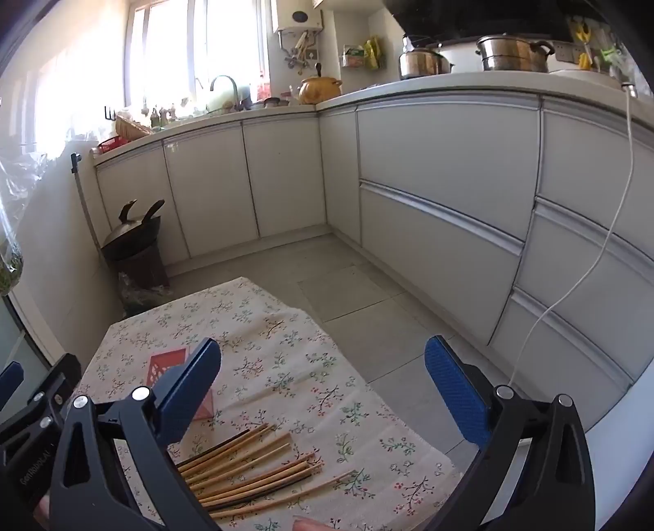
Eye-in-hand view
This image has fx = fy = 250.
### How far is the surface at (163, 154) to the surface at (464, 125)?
1211 mm.

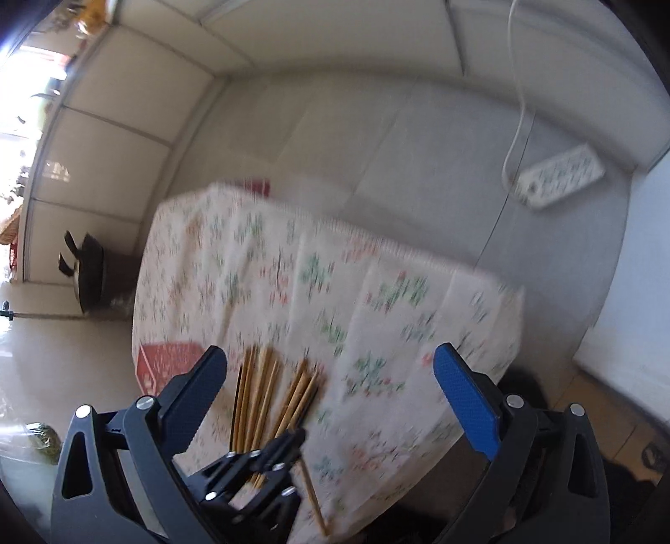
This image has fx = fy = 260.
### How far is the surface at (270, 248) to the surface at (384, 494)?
305 mm.

